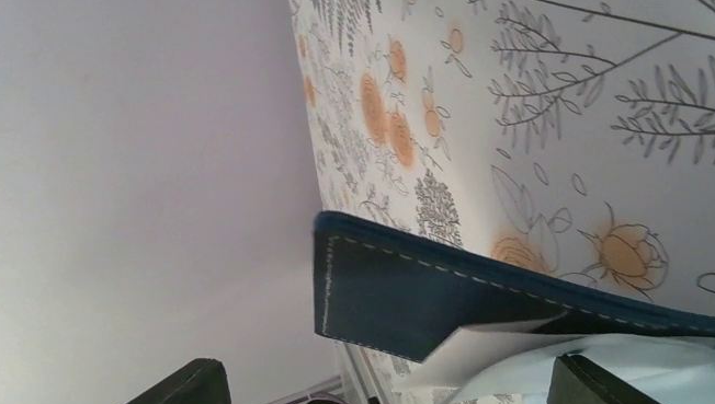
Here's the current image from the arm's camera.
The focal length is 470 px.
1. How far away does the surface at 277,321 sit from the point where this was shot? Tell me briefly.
Along the camera's viewing axis, the surface at 277,321 is 72 cm out.
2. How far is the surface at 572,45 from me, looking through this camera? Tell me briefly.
The camera is separated from the surface at 572,45 by 11 cm.
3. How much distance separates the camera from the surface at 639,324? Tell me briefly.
The camera is separated from the surface at 639,324 by 8 cm.
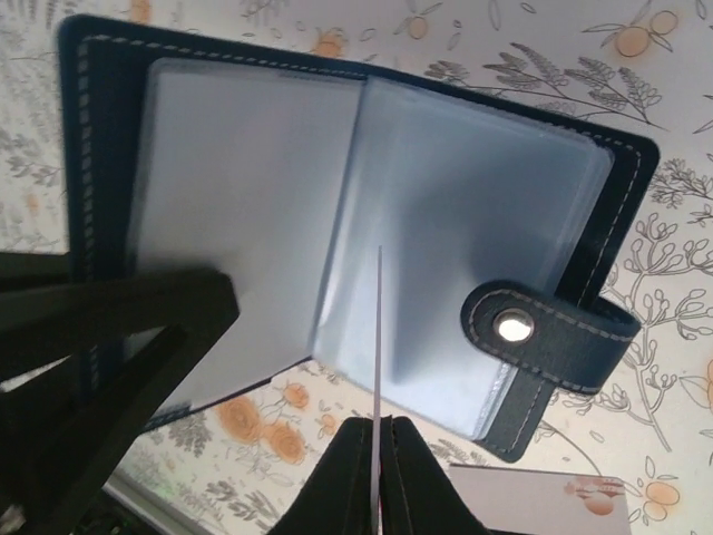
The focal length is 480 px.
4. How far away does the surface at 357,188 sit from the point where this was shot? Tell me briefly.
Along the camera's viewing axis, the surface at 357,188 is 15 cm out.
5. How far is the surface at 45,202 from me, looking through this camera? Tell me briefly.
The camera is separated from the surface at 45,202 by 39 cm.
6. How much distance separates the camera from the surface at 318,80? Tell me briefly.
The camera is separated from the surface at 318,80 by 12 cm.
